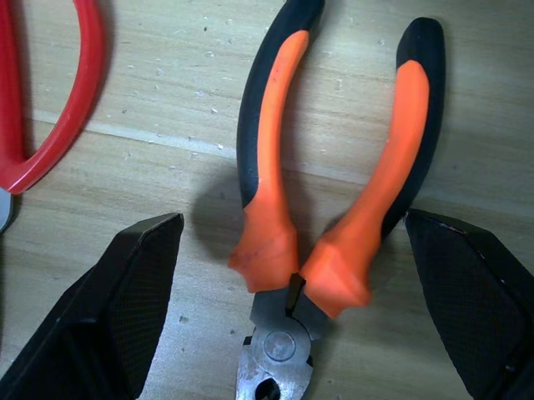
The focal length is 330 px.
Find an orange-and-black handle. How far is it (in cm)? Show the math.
Position in the image: (335, 271)
Endpoints: (325, 311), (443, 37)
Span in the image = √((443 - 325)² + (311 - 37)²) = 298 px
True span ≈ 8.8 cm
Depth = focal length × true span / span in the image = 330 × 8.8 / 298 = 9.7 cm
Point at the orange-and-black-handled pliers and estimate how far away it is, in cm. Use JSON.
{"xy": [275, 370], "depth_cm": 9.4}
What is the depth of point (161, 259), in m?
0.082
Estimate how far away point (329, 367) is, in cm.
10.5
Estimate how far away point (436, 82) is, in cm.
9.4
